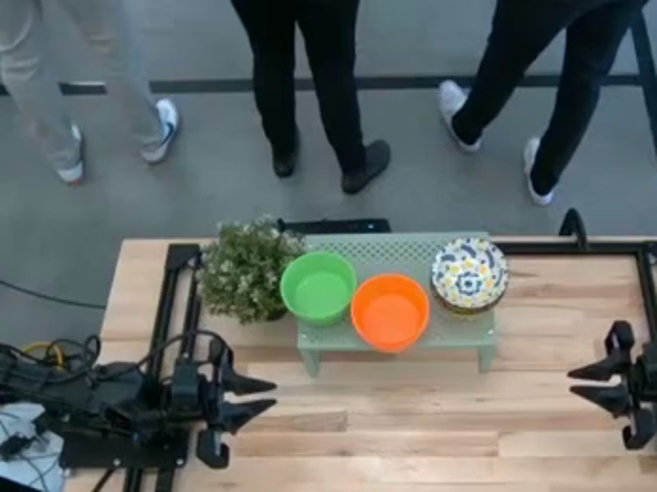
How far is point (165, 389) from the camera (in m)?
0.85
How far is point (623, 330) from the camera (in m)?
0.89
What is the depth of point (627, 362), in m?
0.87
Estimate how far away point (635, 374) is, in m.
0.88
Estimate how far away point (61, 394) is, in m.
0.86
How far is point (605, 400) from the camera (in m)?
0.87
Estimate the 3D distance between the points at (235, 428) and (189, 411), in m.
0.07
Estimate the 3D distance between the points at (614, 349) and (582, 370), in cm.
5.6
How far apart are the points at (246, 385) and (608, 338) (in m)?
0.55
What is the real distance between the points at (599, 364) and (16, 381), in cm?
84.6
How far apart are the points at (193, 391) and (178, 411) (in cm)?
6.0
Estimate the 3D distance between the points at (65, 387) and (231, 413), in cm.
25.7
